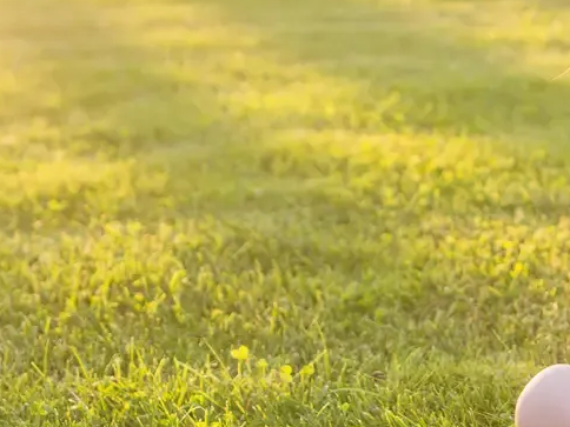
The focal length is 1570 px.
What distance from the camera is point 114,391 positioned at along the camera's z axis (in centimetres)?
327

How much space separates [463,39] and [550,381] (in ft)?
18.3

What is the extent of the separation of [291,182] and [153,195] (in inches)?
18.5

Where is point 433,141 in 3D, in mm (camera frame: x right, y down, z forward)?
(517, -254, 5669)

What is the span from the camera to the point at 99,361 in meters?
3.47

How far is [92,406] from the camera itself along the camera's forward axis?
3.19 meters

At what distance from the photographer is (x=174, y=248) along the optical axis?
4.32 meters

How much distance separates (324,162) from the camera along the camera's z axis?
17.7 ft

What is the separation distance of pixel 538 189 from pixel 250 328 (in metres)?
1.59

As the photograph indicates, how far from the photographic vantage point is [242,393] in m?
3.28

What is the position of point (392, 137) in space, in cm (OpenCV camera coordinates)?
(38, -27, 573)

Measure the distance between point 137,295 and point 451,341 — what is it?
79cm

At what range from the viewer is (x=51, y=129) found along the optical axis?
5.89 m

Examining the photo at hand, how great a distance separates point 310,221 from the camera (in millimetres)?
4644

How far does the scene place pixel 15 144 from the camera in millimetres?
5675

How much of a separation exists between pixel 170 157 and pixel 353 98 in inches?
50.8

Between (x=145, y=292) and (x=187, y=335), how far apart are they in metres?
0.35

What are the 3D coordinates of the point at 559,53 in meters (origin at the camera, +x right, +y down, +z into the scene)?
(1.28, -0.76, 7.62)
